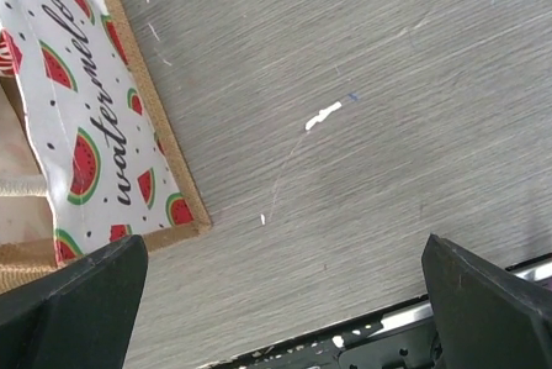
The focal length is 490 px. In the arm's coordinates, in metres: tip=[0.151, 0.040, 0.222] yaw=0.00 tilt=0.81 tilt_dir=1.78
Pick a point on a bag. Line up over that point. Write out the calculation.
Bag: pixel (84, 15)
Where the gripper would land: (351, 191)
Error right in the picture ≈ -0.174 m
Error up in the picture ≈ 0.122 m
Picture right, in the arm's axes = (cos(yaw), sin(yaw)) = (cos(0.00), sin(0.00)) = (1.000, 0.000)
Picture up, in the arm's axes = (-sin(yaw), cos(yaw)) = (0.000, 1.000)
Move = error right × picture right + error up × picture up = -0.174 × (1.000, 0.000) + 0.122 × (0.000, 1.000) = (-0.174, 0.122) m
New position = tip + move = (0.151, 0.040) + (-0.174, 0.122) = (-0.023, 0.162) m
Distance to move = √((-0.174)² + 0.122²) = 0.213 m
Lined up to begin with (within 0.02 m)? 0.213 ≥ 0.02, so no
